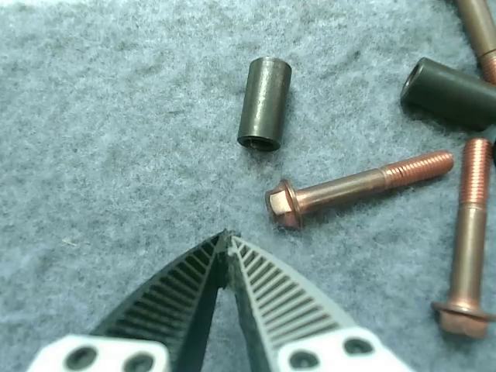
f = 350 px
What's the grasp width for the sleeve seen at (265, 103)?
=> About 1.7 centimetres.
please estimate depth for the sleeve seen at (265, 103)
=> The sleeve seen at (265, 103) sits about 13.6 centimetres away.
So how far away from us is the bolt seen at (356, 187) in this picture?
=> Around 13.3 centimetres.
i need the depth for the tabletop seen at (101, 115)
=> About 15.4 centimetres from the camera.
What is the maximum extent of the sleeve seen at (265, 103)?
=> I'd guess 3.7 centimetres.
